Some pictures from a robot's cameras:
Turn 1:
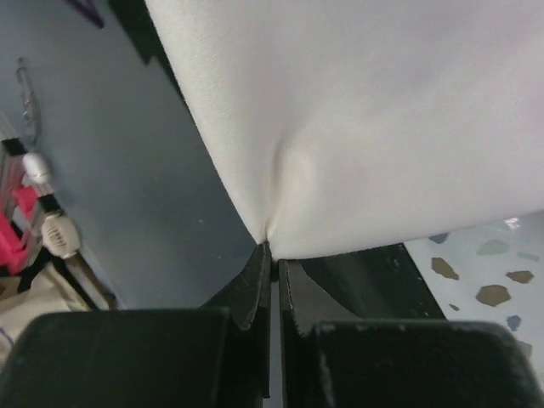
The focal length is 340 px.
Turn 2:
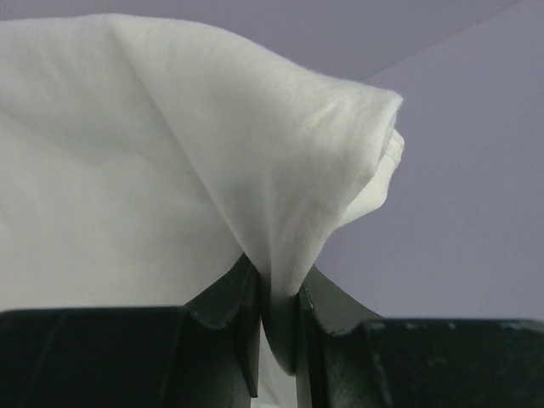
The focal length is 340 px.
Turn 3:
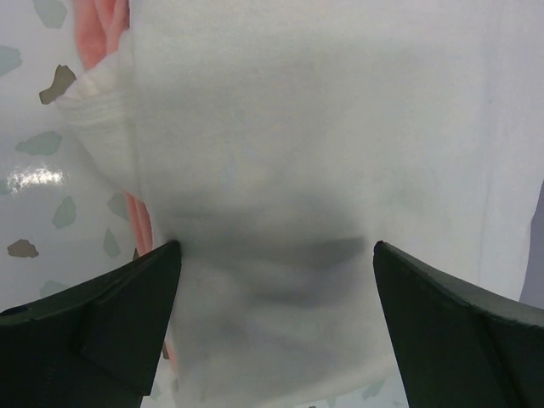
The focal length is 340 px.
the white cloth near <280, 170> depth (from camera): 146 millimeters
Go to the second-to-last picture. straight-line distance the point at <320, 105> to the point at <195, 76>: 63 millimeters
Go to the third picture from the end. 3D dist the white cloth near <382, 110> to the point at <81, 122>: 396 millimeters
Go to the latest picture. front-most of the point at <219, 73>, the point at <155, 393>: the point at <219, 73>
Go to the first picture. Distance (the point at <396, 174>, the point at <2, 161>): 640 millimeters
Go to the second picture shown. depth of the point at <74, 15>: 254 millimeters
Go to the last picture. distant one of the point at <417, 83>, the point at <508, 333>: the point at <417, 83>
